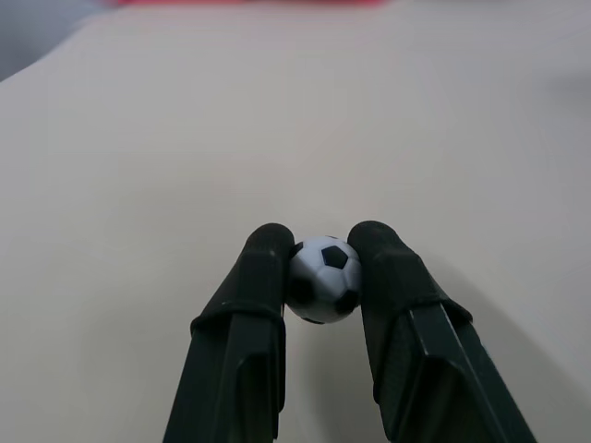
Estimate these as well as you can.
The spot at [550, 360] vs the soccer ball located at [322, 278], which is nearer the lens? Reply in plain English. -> The soccer ball located at [322, 278] is the nearer one.
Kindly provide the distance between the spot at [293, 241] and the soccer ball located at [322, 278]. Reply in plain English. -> Around 1.4 centimetres.
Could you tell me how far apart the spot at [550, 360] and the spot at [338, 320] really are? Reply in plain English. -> Roughly 7.2 centimetres.
